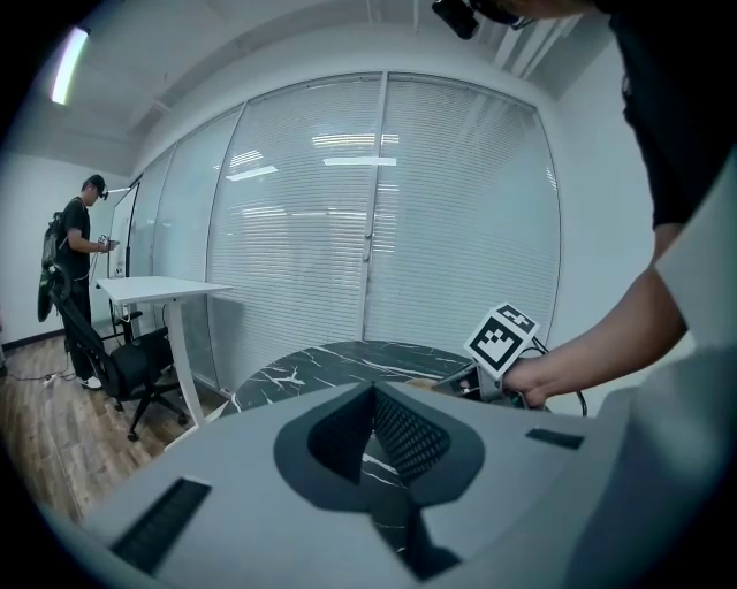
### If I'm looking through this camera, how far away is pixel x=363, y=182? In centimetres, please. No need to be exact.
77 centimetres

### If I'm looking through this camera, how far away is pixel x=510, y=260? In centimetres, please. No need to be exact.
71 centimetres

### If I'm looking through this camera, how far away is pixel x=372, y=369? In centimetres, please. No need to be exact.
51 centimetres

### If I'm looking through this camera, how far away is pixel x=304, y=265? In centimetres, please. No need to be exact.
86 centimetres

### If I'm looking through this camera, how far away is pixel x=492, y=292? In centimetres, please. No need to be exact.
74 centimetres

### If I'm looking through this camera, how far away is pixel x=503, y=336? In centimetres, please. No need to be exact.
18 centimetres

